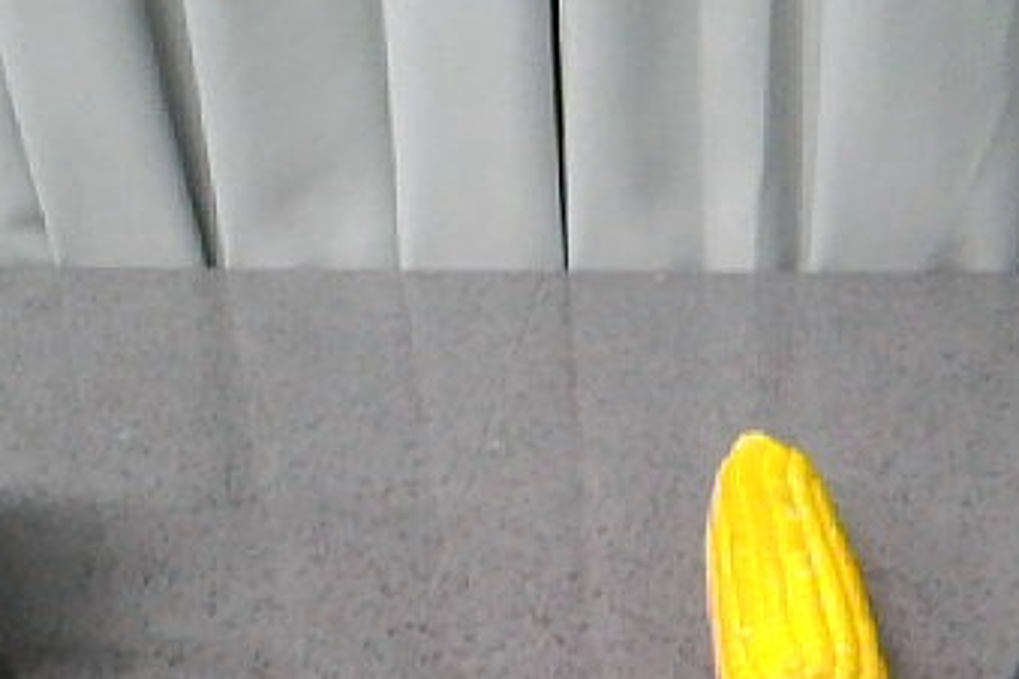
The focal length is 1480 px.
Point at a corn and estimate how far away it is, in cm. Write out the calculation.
Pixel: (798, 653)
Edges: (713, 625), (867, 599)
Size in the image = √((867 − 713)² + (625 − 599)²) = 156 px
Actual size ≈ 4.5 cm
Distance from the camera = focal length × actual size ÷ size in the image = 1480 × 4.5 ÷ 156 = 42.7 cm
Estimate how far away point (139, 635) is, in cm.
50.3
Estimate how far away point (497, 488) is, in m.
0.586
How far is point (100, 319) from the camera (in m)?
0.754
